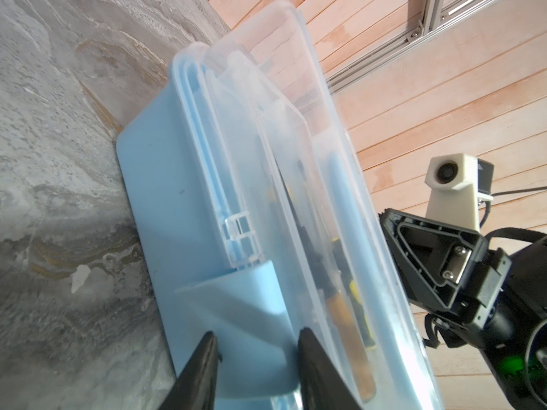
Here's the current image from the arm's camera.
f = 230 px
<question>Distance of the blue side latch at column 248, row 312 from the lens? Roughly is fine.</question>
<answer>It's roughly 3 in from the lens.</answer>
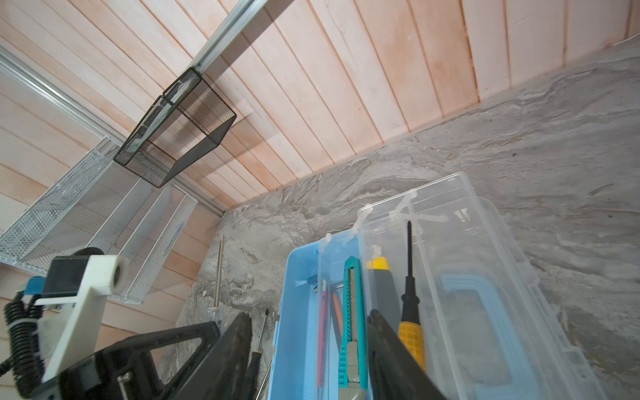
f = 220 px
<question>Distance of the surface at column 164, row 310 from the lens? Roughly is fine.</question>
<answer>It's roughly 29 in from the lens.</answer>
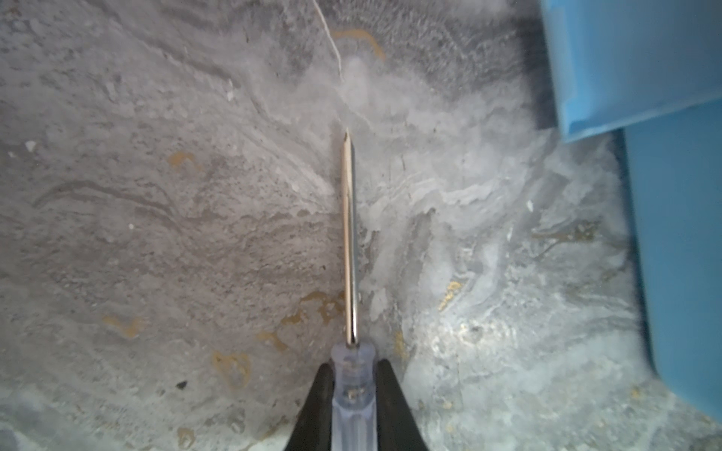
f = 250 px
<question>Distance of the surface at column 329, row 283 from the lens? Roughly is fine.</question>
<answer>It's roughly 4 in from the lens.</answer>
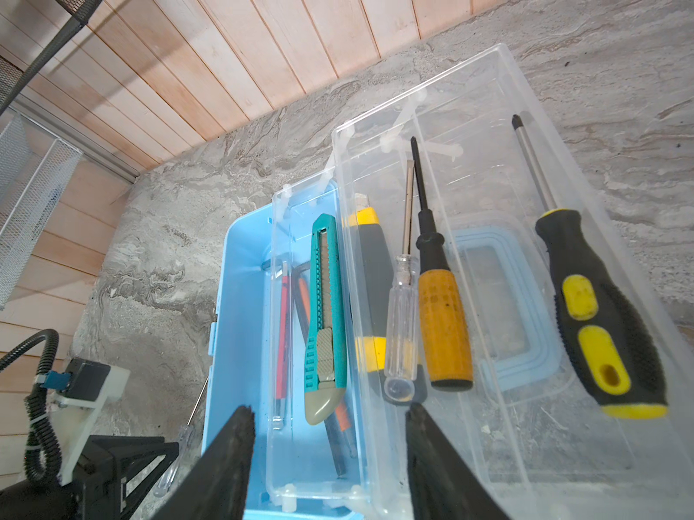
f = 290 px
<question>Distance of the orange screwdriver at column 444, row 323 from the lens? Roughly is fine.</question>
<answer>It's roughly 6 in from the lens.</answer>
